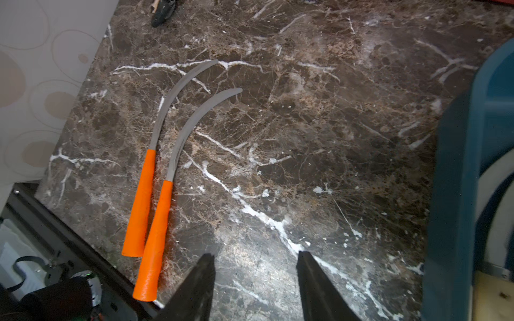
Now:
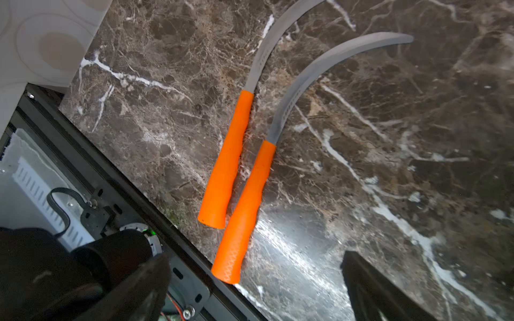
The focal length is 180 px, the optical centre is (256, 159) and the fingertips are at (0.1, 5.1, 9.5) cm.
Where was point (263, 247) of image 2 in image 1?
[175, 265]
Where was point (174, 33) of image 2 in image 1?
[107, 123]
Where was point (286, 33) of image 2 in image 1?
[172, 105]
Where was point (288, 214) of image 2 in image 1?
[188, 232]
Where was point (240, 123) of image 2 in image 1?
[148, 172]
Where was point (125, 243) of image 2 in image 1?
[64, 287]
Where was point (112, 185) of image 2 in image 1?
[68, 245]
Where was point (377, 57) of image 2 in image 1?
[225, 105]
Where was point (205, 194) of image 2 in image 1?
[126, 232]
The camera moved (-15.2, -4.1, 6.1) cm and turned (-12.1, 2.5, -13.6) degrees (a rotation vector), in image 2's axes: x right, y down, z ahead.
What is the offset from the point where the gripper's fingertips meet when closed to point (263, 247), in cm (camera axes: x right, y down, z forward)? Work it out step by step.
Match in image 1: (175, 265)
Lens distortion: small
Corrected for the turn = (175, 265) rotated by (12.1, -2.5, 13.6) degrees = (155, 200)
Disparity in x = 155 − 263 = -108 px
Pixels from centre = 155 − 256 = -101 px
Depth = (focal length × move right − pixels from centre × move ahead) / disparity = (180 × (-15.2) − (-101) × 6.1) / (-108) = (-2736 − (-616.1)) / (-108) = -2119.9 / (-108) = 19.6 cm
Right of the camera ≈ 0.8 cm
Down from the camera ≈ 8.9 cm
From the fingertips = (right, down, depth) − fingertips = (0.8, 8.9, 19.6) − (0.1, 5.1, 9.5) = (0.7, 3.8, 10.1) cm
Would closing now pinch that exact spot? no
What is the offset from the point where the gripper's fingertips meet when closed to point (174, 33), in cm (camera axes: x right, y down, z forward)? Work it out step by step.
Match in image 1: (107, 123)
Lens distortion: small
Corrected for the turn = (107, 123) rotated by (12.1, -2.5, 13.6) degrees = (98, 38)
Disparity in x = 98 − 174 = -76 px
Pixels from centre = 98 − 256 = -158 px
Depth = (focal length × move right − pixels from centre × move ahead) / disparity = (180 × (-15.2) − (-158) × 6.1) / (-76) = (-2736 − (-963.8)) / (-76) = -1772.2 / (-76) = 23.3 cm
Right of the camera ≈ -10.6 cm
Down from the camera ≈ -15.2 cm
From the fingertips = (right, down, depth) − fingertips = (-10.6, -15.2, 23.3) − (0.1, 5.1, 9.5) = (-10.7, -20.3, 13.8) cm
Would closing now pinch that exact spot? no
